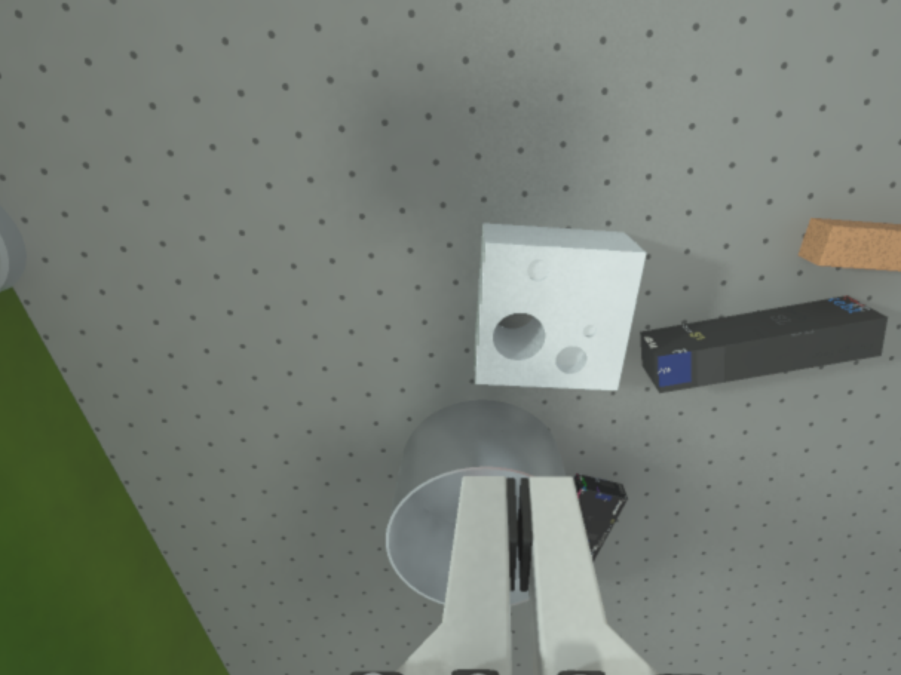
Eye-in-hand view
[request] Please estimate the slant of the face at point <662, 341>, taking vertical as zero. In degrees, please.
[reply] 0 deg
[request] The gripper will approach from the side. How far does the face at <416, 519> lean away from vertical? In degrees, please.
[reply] 1 deg
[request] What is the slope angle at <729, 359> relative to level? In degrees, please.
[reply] 0 deg
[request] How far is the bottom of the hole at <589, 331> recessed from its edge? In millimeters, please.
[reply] 4 millimetres
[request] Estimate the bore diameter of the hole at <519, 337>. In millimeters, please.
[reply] 39 millimetres
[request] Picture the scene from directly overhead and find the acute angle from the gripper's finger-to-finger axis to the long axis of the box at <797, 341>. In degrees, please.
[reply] 10 deg
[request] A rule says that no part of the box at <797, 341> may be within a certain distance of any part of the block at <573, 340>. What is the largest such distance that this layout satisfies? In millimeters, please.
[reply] 30 millimetres
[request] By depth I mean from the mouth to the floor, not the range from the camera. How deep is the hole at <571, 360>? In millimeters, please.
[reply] 13 millimetres
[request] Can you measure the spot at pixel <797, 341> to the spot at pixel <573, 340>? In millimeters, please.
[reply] 177 millimetres
